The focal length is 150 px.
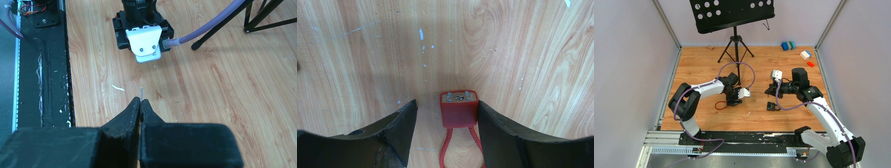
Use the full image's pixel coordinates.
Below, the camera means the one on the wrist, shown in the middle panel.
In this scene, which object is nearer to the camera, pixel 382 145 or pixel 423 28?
pixel 382 145

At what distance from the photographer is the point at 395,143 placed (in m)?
0.09

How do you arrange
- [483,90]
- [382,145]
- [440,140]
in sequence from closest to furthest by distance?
1. [382,145]
2. [483,90]
3. [440,140]

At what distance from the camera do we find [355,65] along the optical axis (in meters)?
0.13

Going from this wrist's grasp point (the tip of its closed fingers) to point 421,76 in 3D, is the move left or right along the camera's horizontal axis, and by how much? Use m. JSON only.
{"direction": "left", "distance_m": 0.023}

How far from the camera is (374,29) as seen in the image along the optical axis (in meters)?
0.12

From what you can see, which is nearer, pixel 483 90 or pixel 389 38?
pixel 389 38

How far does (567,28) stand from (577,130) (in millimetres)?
123

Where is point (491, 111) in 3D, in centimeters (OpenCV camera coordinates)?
(3.2, 1.9, 11.1)

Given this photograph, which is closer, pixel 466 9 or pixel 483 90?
pixel 466 9

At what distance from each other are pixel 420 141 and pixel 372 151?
12.3 cm

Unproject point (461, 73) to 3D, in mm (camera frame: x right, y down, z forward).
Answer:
(12, -11, 138)

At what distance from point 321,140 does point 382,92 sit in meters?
0.11

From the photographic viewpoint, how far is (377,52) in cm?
12.8

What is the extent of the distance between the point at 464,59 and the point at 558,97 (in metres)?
0.11

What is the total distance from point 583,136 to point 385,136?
0.22 m

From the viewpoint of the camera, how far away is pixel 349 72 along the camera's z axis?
5.36 inches

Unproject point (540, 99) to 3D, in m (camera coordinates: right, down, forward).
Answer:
(0.094, 0.015, 0.153)

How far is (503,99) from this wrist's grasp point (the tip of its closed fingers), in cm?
5.7

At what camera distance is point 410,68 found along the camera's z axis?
135 mm

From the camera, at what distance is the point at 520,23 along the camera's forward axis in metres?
0.12

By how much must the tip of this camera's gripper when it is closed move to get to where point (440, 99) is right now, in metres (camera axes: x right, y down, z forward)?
(-0.005, -0.005, -0.009)

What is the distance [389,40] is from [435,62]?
4.2 cm

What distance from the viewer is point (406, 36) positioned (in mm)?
123

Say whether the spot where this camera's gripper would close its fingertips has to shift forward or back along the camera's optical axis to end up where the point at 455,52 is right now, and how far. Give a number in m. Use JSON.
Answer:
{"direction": "back", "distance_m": 0.020}

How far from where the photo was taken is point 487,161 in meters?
0.11

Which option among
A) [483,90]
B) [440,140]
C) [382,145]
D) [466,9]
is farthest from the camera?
[440,140]
